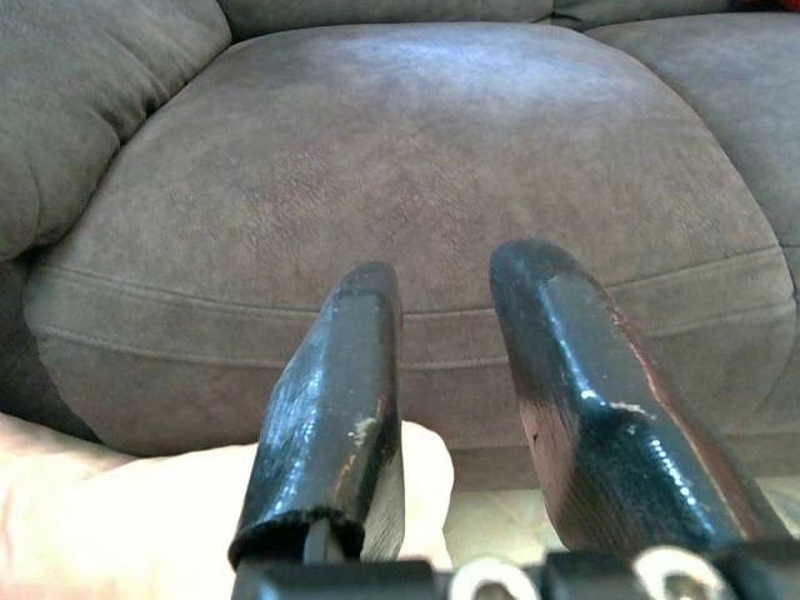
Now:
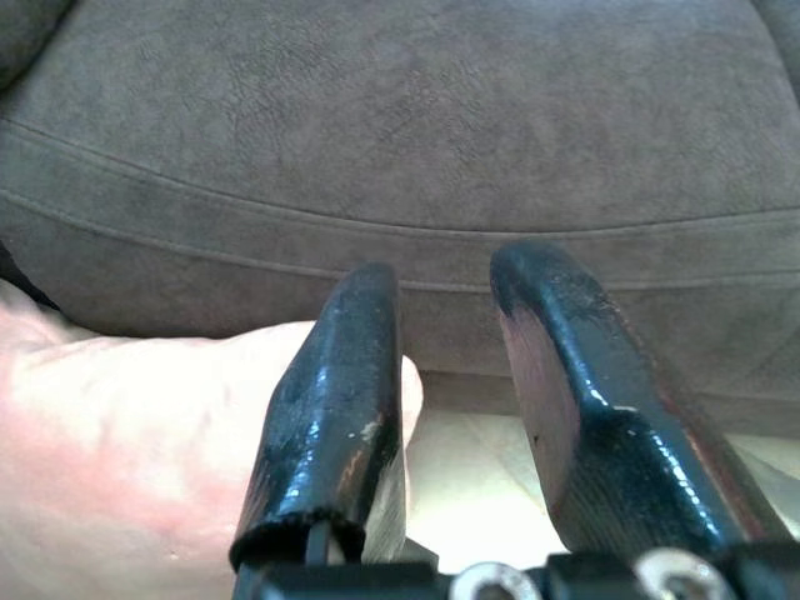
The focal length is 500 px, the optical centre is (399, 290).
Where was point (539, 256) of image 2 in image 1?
on the gripper
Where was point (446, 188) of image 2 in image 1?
[446, 275]
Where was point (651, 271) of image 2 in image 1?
[642, 324]
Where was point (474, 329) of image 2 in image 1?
[490, 401]
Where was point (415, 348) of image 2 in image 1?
[440, 426]
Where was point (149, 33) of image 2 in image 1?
[175, 181]
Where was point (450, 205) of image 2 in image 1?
[452, 289]
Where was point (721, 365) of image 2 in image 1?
[729, 404]
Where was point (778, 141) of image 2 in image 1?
[724, 197]
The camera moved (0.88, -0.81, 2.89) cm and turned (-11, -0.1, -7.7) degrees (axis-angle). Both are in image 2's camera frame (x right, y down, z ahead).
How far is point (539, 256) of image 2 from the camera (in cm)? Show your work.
In image 1: it moves with the camera, so can't triangulate
Depth by eye ≈ 8.0 cm
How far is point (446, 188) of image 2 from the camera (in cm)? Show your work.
In image 1: (446, 275)
Lens distortion: small
Without the rotation = (446, 275) rotated by (11, 0.1, 7.7) degrees = (456, 184)
Parallax in x = 456 − 446 = 10 px
Pixels from centre = 456 − 399 = 57 px
Depth = (focal length × move right − pixels from centre × move ahead) ÷ parallax = (500 × 0.88 − 57 × 2.89) ÷ 10 = (440 − 164.73) ÷ 10 = 275.27 ÷ 10 = 27.5 cm
